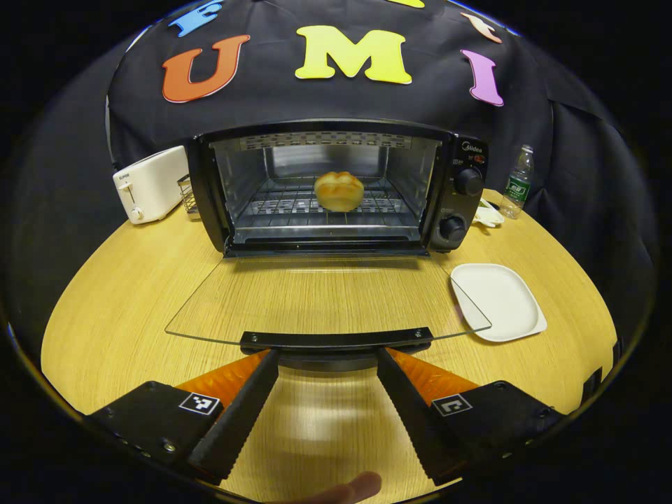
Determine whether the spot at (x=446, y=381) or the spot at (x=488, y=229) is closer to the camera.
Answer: The spot at (x=446, y=381) is nearer the lens.
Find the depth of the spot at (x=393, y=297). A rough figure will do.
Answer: I'd estimate 9 inches.
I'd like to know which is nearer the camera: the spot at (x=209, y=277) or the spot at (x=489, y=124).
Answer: Going with the spot at (x=209, y=277).
